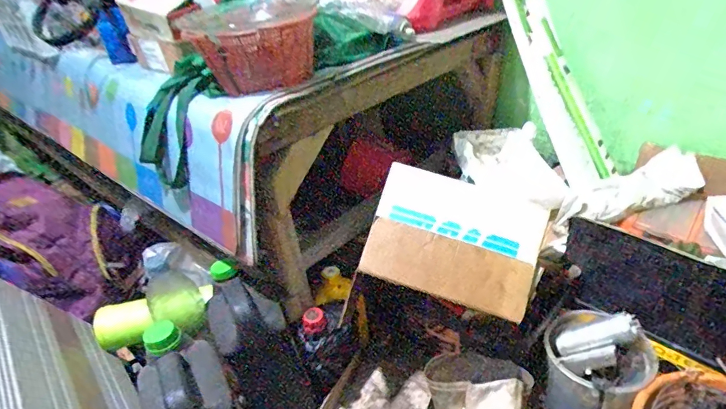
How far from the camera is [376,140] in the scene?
0.89 meters

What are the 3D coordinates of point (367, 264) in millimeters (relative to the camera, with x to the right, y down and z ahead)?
(9, 97, 694)

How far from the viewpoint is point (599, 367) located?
69.5 centimetres

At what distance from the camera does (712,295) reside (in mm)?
647

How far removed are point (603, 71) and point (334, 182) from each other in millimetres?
637

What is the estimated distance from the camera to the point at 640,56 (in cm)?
88.3

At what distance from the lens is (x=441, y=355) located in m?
0.80

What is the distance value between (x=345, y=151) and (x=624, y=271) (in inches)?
21.33

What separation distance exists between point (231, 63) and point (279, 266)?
1.146ft

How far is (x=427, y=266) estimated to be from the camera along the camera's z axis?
26.92 inches

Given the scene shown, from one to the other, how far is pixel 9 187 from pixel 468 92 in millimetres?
1142

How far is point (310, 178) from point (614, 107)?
702 mm

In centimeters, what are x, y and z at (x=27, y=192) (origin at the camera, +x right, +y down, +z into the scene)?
(-88.2, -3.0, 120.6)

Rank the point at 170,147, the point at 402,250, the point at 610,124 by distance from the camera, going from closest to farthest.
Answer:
the point at 402,250 < the point at 170,147 < the point at 610,124

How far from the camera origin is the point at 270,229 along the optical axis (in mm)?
746

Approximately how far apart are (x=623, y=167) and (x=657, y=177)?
0.12 m

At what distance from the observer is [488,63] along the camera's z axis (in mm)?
1021

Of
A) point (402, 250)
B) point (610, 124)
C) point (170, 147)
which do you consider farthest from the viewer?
point (610, 124)

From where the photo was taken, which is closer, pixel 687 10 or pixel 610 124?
pixel 687 10

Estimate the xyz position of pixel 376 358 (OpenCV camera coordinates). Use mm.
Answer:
(29, 325, 903)

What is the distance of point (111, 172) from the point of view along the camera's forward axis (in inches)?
52.82

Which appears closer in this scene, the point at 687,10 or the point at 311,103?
the point at 311,103
